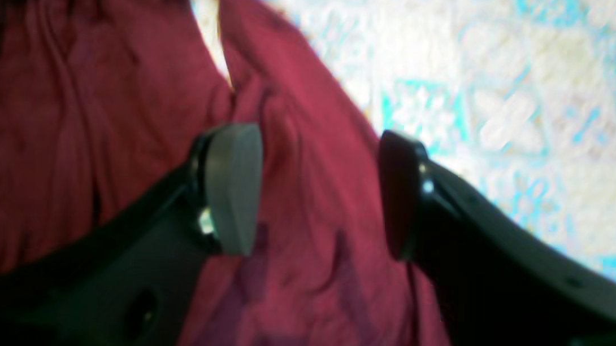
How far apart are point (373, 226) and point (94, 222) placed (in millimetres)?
212

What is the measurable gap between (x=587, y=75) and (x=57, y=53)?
536mm

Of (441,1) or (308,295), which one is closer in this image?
(308,295)

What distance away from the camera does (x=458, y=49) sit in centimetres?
32.5

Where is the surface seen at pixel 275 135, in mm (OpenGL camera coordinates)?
(-28, 33, -267)

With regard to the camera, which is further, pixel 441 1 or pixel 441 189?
pixel 441 1

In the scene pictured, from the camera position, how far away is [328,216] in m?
0.254

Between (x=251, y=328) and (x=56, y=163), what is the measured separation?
0.192 metres

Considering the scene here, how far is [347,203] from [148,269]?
0.667 ft

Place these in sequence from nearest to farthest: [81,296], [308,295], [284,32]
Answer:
[81,296] < [308,295] < [284,32]

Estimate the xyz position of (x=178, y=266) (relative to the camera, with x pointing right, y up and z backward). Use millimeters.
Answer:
(-33, -23, -79)

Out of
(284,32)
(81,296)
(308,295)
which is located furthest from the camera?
(284,32)

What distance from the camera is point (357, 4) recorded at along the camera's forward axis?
1.074 ft

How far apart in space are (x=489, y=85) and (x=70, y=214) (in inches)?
15.45

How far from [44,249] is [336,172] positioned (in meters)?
0.221

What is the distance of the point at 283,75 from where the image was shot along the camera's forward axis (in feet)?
0.940

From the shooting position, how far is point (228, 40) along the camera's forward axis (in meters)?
0.292

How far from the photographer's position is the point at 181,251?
0.265 feet

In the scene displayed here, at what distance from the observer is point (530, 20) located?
0.354m

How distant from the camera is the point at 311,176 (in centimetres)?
26.2

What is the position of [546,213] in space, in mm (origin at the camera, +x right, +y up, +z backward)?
(217, -36, -276)

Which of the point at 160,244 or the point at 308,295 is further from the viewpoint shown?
the point at 308,295

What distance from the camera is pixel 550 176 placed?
11.39 inches
